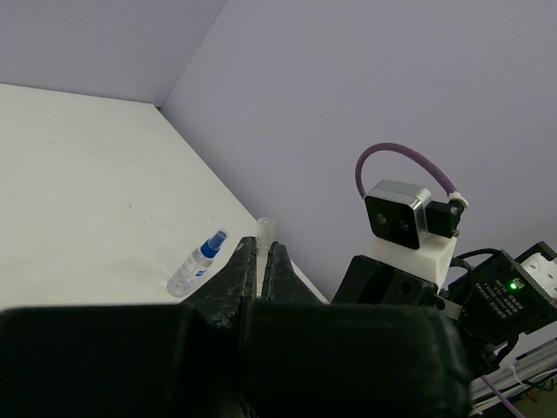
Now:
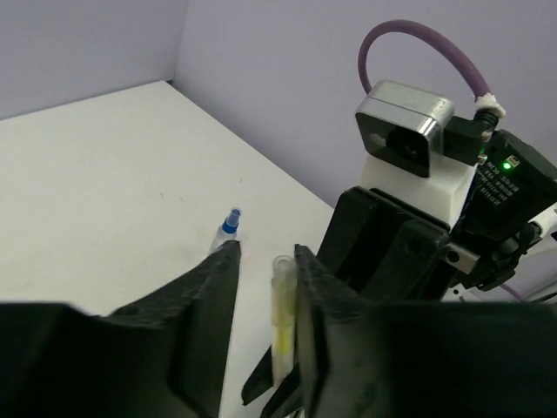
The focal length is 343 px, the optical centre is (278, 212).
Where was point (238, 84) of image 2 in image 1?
[229, 126]
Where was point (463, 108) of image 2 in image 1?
[438, 197]
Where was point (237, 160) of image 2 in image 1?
[212, 197]
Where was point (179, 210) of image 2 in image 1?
[146, 226]
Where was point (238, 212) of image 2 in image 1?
[223, 234]
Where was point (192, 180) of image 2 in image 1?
[165, 202]
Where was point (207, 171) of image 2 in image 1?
[182, 197]
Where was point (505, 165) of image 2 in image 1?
moved
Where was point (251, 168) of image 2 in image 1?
[225, 208]
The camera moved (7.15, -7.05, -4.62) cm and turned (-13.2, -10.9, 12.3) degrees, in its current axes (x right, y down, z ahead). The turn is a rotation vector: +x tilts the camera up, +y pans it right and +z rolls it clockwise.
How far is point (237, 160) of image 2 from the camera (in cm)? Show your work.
Match in image 1: (212, 197)
Lens distortion: small
Corrected for the turn = (212, 197) rotated by (13.2, 10.9, -12.3) degrees = (266, 125)
Disparity in y = 125 − 160 = -35 px
Pixels from centre = 125 − 212 = -87 px
Depth = (focal length × move down − pixels from centre × move ahead) ÷ disparity = (343 × (-7.05) − (-87) × (-4.62)) ÷ (-35) = (-2418.15 − 401.94) ÷ (-35) = -2820.09 ÷ (-35) = 80.6 cm
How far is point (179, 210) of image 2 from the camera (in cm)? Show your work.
Match in image 1: (146, 226)
Lens distortion: small
Corrected for the turn = (146, 226) rotated by (13.2, 10.9, -12.3) degrees = (213, 168)
Disparity in y = 168 − 210 = -42 px
Pixels from centre = 168 − 212 = -44 px
Depth = (focal length × move down − pixels from centre × move ahead) ÷ disparity = (343 × (-7.05) − (-44) × (-4.62)) ÷ (-42) = (-2418.15 − 203.28) ÷ (-42) = -2621.43 ÷ (-42) = 62.4 cm
